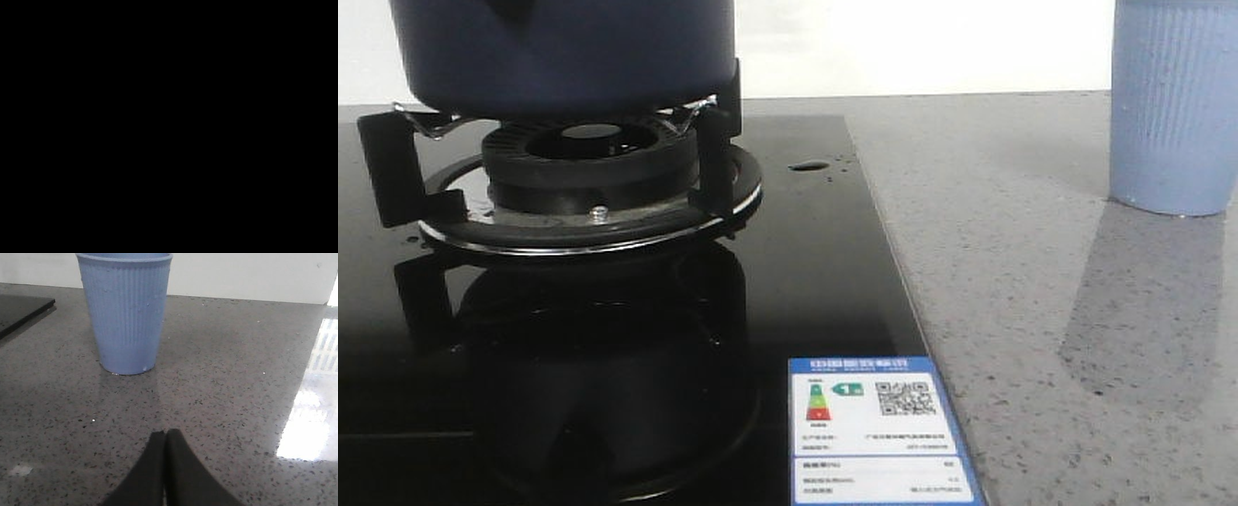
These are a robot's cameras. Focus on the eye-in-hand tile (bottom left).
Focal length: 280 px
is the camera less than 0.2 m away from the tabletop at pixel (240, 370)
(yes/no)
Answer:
no
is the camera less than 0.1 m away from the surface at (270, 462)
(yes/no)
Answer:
no
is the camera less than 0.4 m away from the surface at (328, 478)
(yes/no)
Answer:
yes
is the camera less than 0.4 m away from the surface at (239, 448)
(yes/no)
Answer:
yes
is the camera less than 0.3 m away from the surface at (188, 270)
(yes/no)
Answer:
no
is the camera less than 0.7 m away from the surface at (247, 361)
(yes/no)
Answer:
yes
